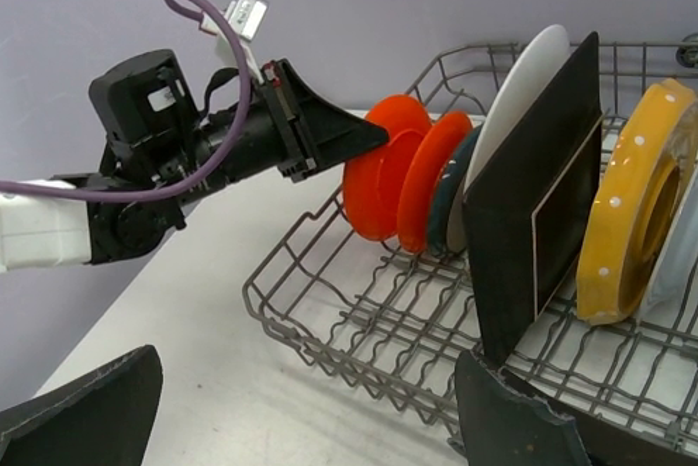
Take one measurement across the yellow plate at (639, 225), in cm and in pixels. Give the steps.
Physical size ≈ 18.0 cm
Edges: (589, 323), (683, 85)
Size in pixels = √((683 − 589)² + (323 − 85)²) = 256 px
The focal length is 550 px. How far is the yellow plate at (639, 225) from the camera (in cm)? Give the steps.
Distance from the camera = focal length × physical size ÷ size in pixels = 550 × 18.0 ÷ 256 = 38.7 cm
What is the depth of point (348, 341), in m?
0.588
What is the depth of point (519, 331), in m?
0.456
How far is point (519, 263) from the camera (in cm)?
39.7
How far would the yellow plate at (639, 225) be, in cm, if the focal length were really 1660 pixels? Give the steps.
Distance from the camera = focal length × physical size ÷ size in pixels = 1660 × 18.0 ÷ 256 = 116.7 cm
